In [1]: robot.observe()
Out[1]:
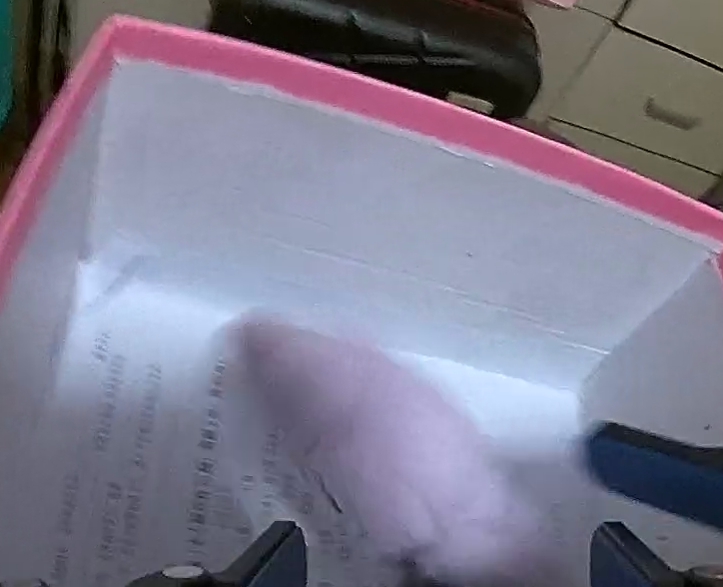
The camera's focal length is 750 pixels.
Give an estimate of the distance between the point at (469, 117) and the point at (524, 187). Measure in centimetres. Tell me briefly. About 3.0 cm.
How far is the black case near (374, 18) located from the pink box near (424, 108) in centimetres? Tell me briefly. About 55.0 cm.
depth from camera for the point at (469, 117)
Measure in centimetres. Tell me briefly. Its depth is about 19.6 cm.
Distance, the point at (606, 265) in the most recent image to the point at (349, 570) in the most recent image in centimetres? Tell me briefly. My estimate is 12.7 cm.
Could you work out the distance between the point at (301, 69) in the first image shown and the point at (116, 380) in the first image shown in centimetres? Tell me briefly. About 11.5 cm.
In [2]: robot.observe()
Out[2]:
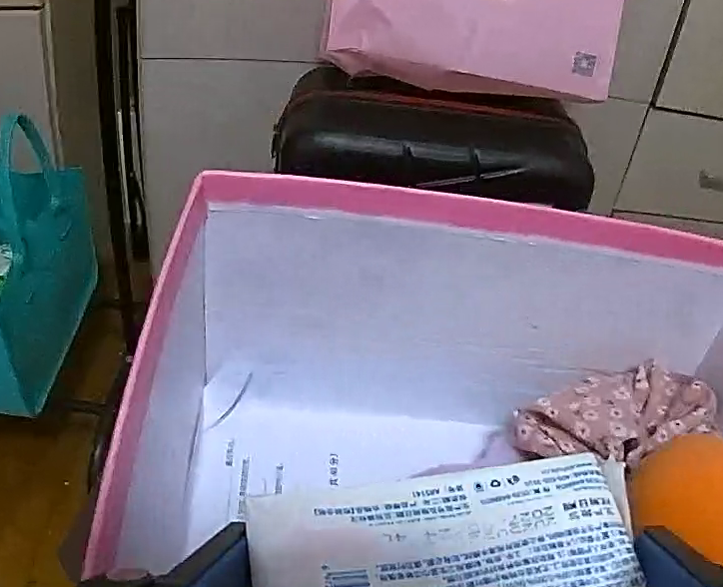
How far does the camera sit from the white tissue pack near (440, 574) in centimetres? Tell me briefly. It's roughly 13.0 cm from the lens.
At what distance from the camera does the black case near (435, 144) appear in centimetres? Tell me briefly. Approximately 77.1 cm.
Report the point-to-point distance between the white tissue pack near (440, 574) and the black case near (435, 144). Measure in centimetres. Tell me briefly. 67.7 cm or so.
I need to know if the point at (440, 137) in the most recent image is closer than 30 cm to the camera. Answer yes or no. No.
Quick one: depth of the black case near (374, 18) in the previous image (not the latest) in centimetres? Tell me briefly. 69.8 cm or so.
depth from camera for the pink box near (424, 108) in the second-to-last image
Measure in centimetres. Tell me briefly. Close to 19.4 cm.
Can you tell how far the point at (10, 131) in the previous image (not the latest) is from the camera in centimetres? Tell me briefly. Roughly 104.4 cm from the viewpoint.
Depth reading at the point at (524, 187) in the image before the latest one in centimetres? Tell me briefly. Roughly 21.2 cm.
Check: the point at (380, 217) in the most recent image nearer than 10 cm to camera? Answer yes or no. No.
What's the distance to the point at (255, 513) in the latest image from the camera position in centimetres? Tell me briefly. It's 13.9 cm away.
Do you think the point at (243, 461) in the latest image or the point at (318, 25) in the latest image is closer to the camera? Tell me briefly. The point at (243, 461) in the latest image is closer.
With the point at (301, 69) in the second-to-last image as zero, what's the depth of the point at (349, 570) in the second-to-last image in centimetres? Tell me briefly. 3.3 cm.
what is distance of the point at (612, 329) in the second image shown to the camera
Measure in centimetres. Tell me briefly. It's roughly 26.3 cm from the lens.
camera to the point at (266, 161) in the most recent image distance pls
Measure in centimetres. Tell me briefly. About 101.0 cm from the camera.
